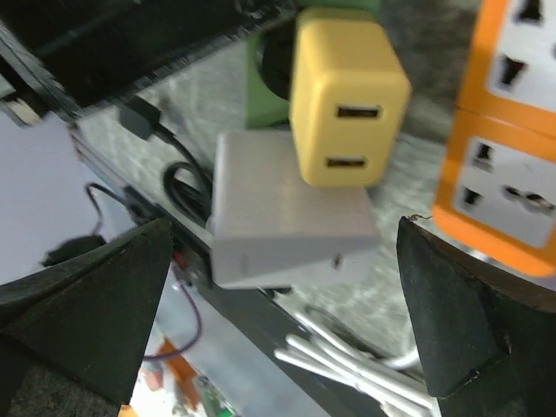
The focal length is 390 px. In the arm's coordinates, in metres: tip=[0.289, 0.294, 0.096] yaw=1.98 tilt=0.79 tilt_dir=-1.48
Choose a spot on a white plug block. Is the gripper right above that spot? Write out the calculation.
White plug block: at (284, 232)
Where the gripper would land: (401, 144)
Gap right in the image ≈ 0.014 m, ignoring height (the point only appears left of the landing spot because of the viewpoint)
Gap up in the image ≈ 0.018 m, ignoring height (the point only appears below the landing spot because of the viewpoint)
Image right, in the arm's axes = (cos(yaw), sin(yaw)) = (cos(1.98), sin(1.98)) = (-0.398, 0.917)
Image up, in the arm's axes = (-sin(yaw), cos(yaw)) = (-0.917, -0.398)
Move = gap right * image right + gap up * image up = 0.014 * (-0.398, 0.917) + 0.018 * (-0.917, -0.398) = (-0.022, 0.006) m
Goal = tip + move = (0.289, 0.294) + (-0.022, 0.006) = (0.267, 0.300) m
Distance to move = sqrt((-0.022)^2 + 0.006^2) = 0.023 m
Lined up (within 0.02 m)? 0.023 >= 0.02, so no
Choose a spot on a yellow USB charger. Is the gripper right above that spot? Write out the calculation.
Yellow USB charger: at (351, 85)
Where the gripper would land: (401, 144)
Gap right in the image ≈ 0.025 m, ignoring height (the point only appears left of the landing spot because of the viewpoint)
Gap up in the image ≈ 0.064 m
Image right, in the arm's axes = (cos(yaw), sin(yaw)) = (cos(1.98), sin(1.98)) = (-0.398, 0.917)
Image up, in the arm's axes = (-sin(yaw), cos(yaw)) = (-0.917, -0.398)
Move = gap right * image right + gap up * image up = 0.025 * (-0.398, 0.917) + 0.064 * (-0.917, -0.398) = (-0.069, -0.003) m
Goal = tip + move = (0.289, 0.294) + (-0.069, -0.003) = (0.220, 0.291) m
Distance to move = sqrt((-0.069)^2 + (-0.003)^2) = 0.069 m
Lined up (within 0.02 m)? 0.069 >= 0.02, so no
